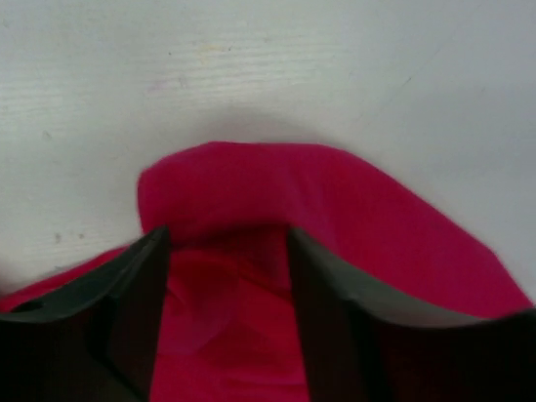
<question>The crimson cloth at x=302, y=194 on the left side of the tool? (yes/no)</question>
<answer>no</answer>
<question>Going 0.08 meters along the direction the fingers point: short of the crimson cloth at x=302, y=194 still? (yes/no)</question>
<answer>no</answer>
